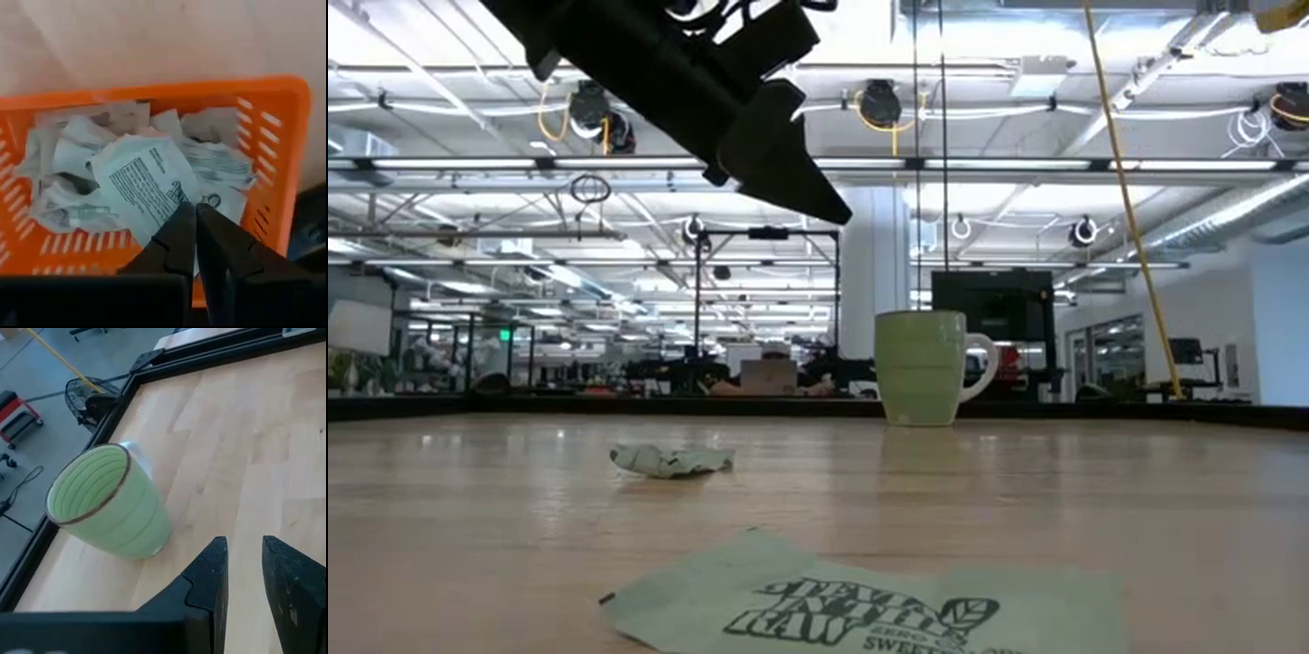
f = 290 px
Could you estimate how far point (102, 546) is from the camera? (in centimeters) Digits only. 27.6
For point (100, 377) and point (299, 416), whose distance to the camera is larger? point (100, 377)
Point (160, 488) or point (268, 460): which one is farther away from the camera? point (160, 488)
Which is the more faraway one, point (55, 519) or point (219, 521)? point (219, 521)
How far apart, point to point, are point (55, 519) and point (219, 521)? (in centimeters) Digits only. 15.2
Give me the direct distance from point (160, 488) to point (100, 377). (in centimeters) Digits only. 314.7
